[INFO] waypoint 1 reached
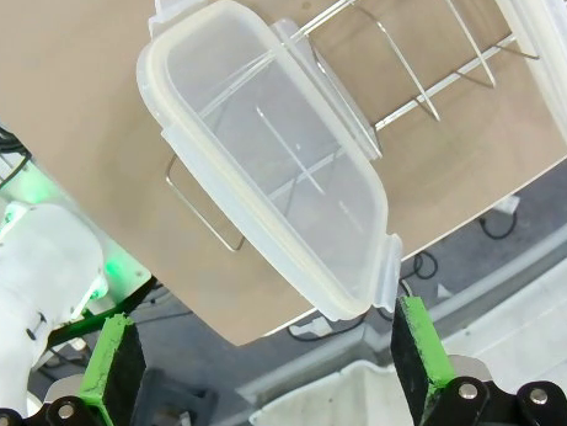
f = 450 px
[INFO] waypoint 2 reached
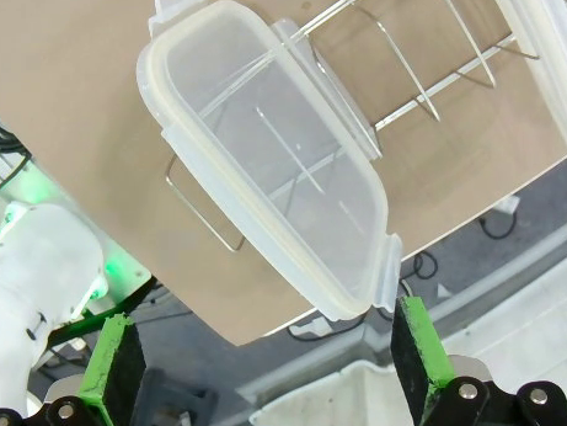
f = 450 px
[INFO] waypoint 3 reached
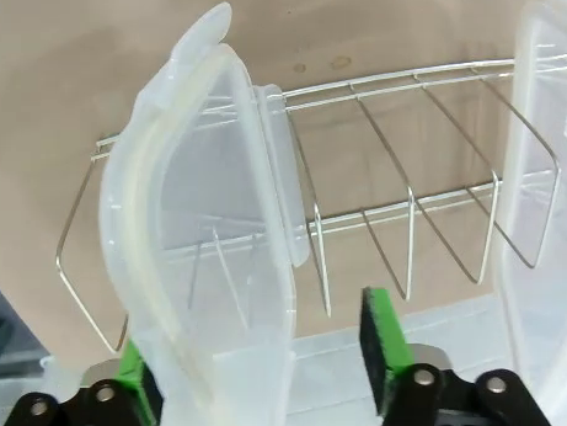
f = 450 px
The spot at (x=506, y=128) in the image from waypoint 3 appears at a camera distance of 0.26 m.
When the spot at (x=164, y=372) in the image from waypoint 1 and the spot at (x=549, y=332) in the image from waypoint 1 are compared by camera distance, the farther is the spot at (x=164, y=372) in the image from waypoint 1.
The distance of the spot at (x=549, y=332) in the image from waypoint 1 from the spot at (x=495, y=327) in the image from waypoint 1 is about 0.20 m.
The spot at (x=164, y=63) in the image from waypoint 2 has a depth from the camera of 0.18 m.
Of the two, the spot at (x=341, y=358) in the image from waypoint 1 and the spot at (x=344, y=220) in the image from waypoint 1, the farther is the spot at (x=341, y=358) in the image from waypoint 1.
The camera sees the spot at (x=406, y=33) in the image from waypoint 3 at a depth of 0.22 m.
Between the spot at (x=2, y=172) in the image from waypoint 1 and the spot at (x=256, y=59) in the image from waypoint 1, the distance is 0.46 m.
